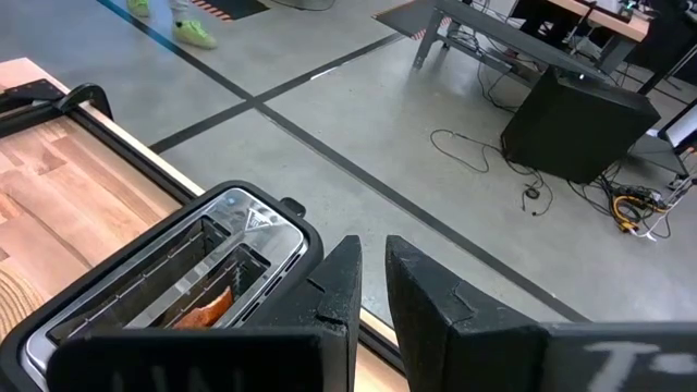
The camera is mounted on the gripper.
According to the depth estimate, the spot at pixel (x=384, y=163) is 2.11 m from the camera.
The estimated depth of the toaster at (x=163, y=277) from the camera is 0.30 m.
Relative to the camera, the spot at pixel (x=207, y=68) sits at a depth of 2.35 m.
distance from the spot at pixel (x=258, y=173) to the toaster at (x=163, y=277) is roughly 1.56 m
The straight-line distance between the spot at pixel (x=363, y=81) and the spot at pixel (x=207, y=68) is 1.11 m.
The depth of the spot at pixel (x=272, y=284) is 0.30 m.
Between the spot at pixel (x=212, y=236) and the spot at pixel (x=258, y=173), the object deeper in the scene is the spot at pixel (x=258, y=173).
